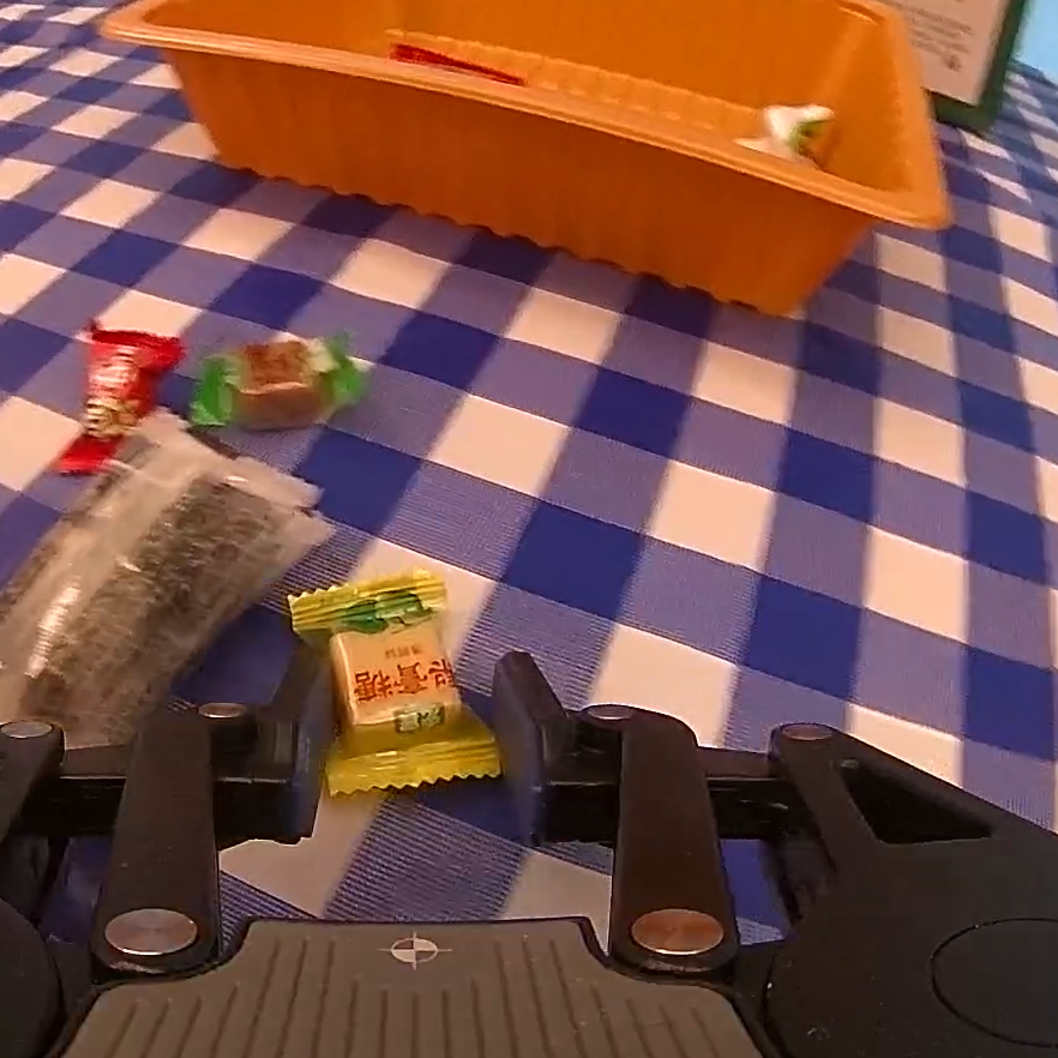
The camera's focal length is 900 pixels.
depth check: the red candy near <113, 397> vs the yellow candy near <398, 685>, which is farther
Answer in a sentence. Answer: Of the red candy near <113, 397> and the yellow candy near <398, 685>, the camera is farther from the red candy.
In this picture, how far from the camera is the orange tray? Answer in a sentence. Answer: The picture puts the orange tray at a depth of 259 mm.
What does the green-wrapped candy near <278, 379> measure across? Answer in a sentence. Answer: The span of the green-wrapped candy near <278, 379> from edge to edge is 24 mm.
